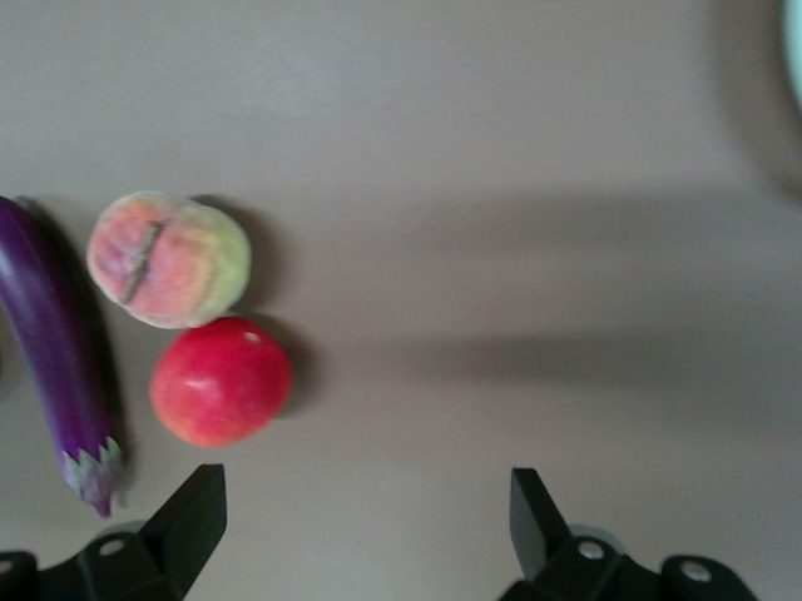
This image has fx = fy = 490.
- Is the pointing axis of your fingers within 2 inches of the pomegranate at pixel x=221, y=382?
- no
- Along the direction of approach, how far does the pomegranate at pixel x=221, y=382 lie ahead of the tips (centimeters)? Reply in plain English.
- Along the gripper's pointing direction, the pomegranate at pixel x=221, y=382 lies ahead of the fingertips by 10.9 centimeters.
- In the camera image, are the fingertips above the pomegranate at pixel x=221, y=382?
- No.
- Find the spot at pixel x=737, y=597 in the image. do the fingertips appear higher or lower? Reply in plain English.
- In the image, the fingertips appear higher than the spot at pixel x=737, y=597.
